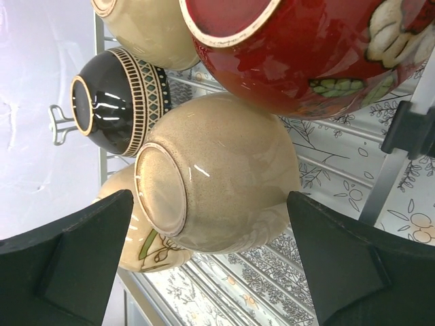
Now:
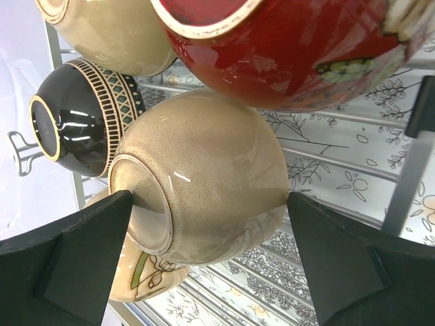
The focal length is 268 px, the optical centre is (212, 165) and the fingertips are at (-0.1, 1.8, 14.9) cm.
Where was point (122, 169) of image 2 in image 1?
[148, 155]
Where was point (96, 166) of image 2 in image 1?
[121, 145]
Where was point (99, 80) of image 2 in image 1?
[134, 69]
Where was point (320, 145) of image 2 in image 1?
[324, 153]
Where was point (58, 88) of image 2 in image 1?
[97, 72]
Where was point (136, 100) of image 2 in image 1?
[163, 90]
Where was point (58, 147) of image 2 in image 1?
[90, 123]
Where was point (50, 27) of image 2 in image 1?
[98, 18]
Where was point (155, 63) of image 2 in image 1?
[185, 59]
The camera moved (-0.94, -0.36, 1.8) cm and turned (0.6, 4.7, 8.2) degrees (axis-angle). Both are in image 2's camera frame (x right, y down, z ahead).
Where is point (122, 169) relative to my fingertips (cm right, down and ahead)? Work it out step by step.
In image 1: (148, 155)
Lens distortion: small
With the camera's turn undone = (148, 155) rotated by (-0.6, -4.7, -8.2) degrees = (124, 169)
Shift in x = 124 - 122 = 2 px, too small to triangulate
Estimated depth: about 14.0 cm
Right of the camera = (x - centre x) * depth / focal length = (122 - 212) * 14.0 / 268 = -4.7 cm
Down from the camera = (y - centre y) * depth / focal length = (169 - 165) * 14.0 / 268 = 0.2 cm
Offset = (right, down, depth) - fingertips = (-4.7, 0.2, 14.0) - (-0.1, 1.8, 14.9) = (-4.6, -1.6, -0.9) cm
Between the fingers? maybe
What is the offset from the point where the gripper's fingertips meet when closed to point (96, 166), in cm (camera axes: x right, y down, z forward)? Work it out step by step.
In image 1: (121, 145)
Lens distortion: small
With the camera's turn undone = (121, 145) rotated by (-0.6, -4.7, -8.2) degrees = (94, 162)
Shift in y = 162 - 166 = -4 px, too small to triangulate
Estimated depth: about 21.6 cm
Right of the camera = (x - centre x) * depth / focal length = (96 - 212) * 21.6 / 268 = -9.3 cm
Down from the camera = (y - centre y) * depth / focal length = (166 - 165) * 21.6 / 268 = 0.1 cm
Offset = (right, down, depth) - fingertips = (-9.3, 0.1, 21.6) - (-0.1, 1.8, 14.9) = (-9.2, -1.7, 6.7) cm
Between the fingers? no
